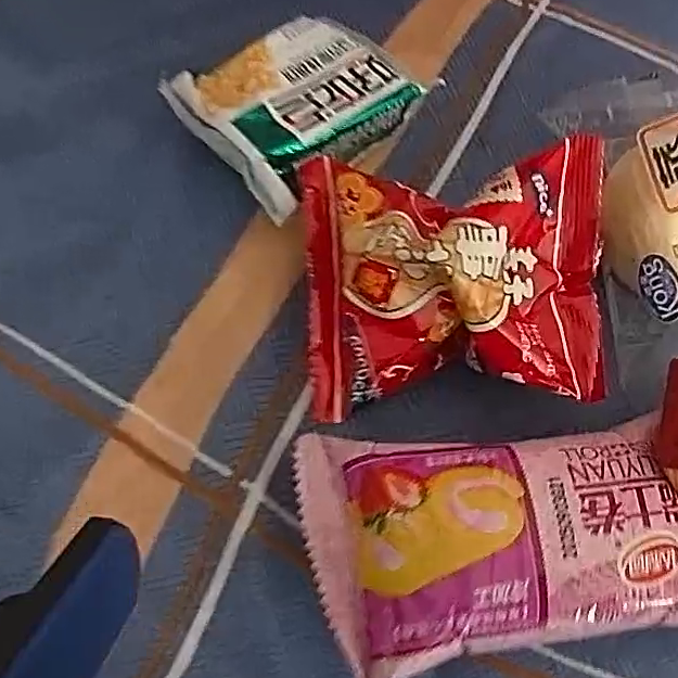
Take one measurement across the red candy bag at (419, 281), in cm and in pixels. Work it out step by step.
Physical size: about 7.8 cm
Opposite edges: (308, 290), (596, 267)
Size in the image = sqrt((596 - 308)^2 + (290 - 267)^2) = 289 px
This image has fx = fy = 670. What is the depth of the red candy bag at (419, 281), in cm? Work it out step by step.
Depth = focal length * physical size / size in the image = 670 * 7.8 / 289 = 18.1 cm
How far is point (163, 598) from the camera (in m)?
0.155
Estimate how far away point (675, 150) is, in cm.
17.6
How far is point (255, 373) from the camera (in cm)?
18.3
